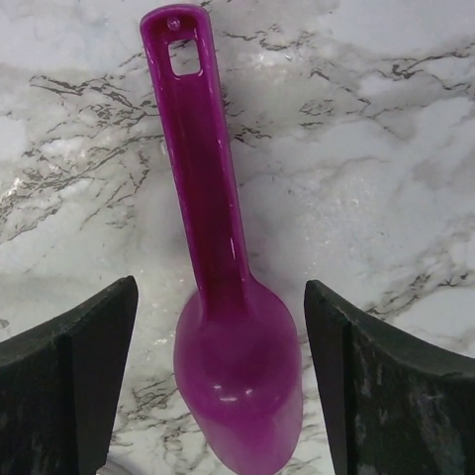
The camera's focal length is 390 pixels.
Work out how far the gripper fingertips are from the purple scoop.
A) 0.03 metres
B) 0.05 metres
A) 0.03 metres
